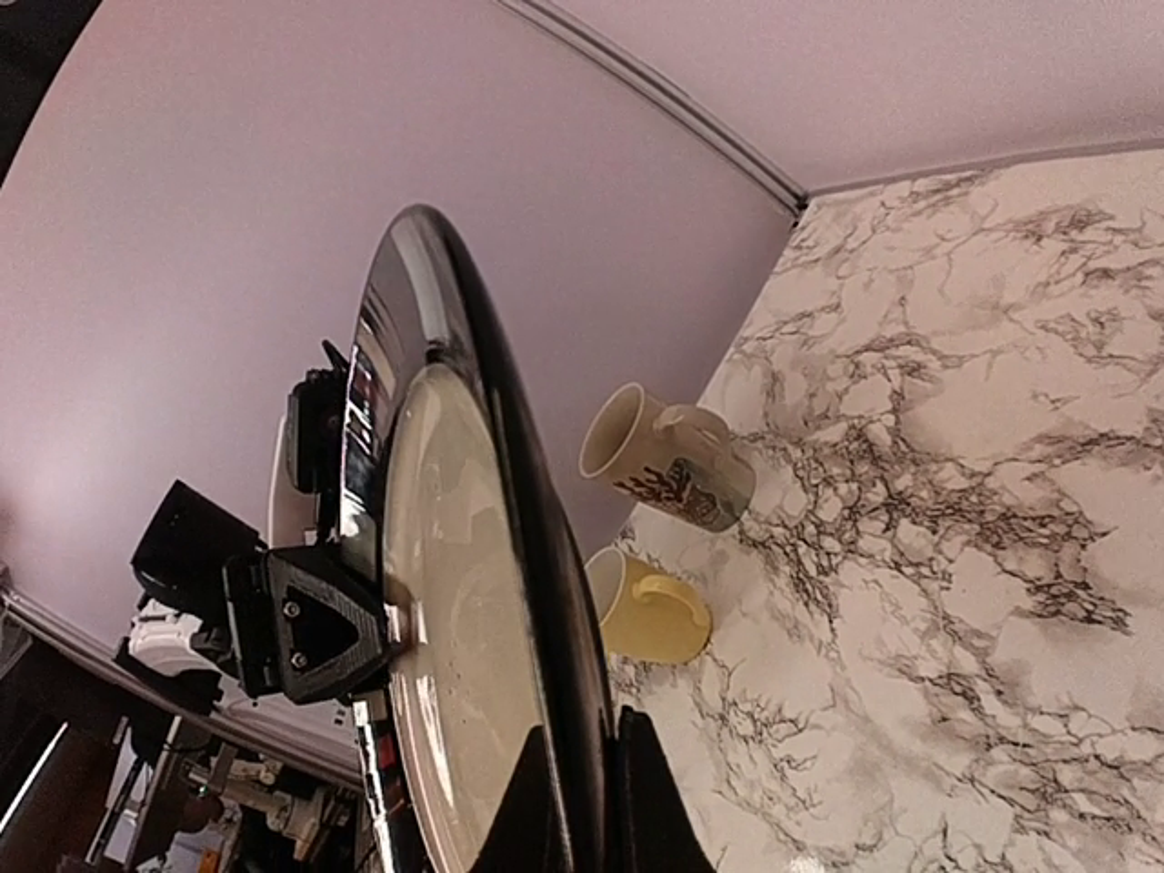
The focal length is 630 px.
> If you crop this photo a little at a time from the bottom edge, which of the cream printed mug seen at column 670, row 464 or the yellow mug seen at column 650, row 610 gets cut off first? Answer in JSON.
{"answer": "the yellow mug"}
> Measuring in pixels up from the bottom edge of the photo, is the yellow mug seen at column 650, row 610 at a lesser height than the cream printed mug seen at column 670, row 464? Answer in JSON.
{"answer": "yes"}
